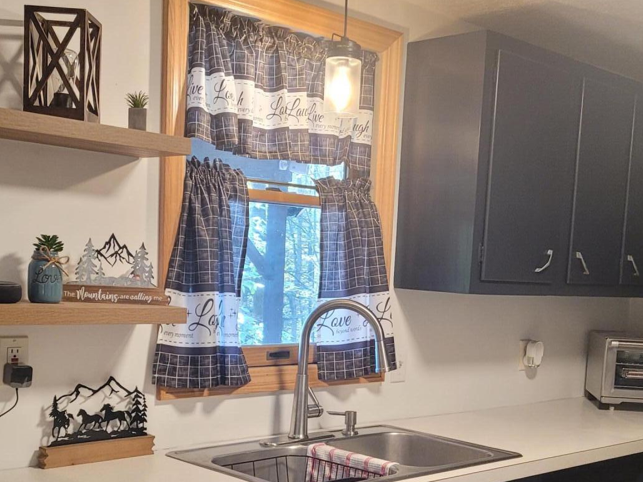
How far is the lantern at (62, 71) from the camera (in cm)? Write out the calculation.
Edges: (63, 7), (63, 117)
True span ~ 24.5 cm
Span in the image = 117 - 7 = 110 px
Focal length ~ 940 px
Distance = focal length * true span / span in the image = 940 * 24.5 / 110 = 209.4 cm
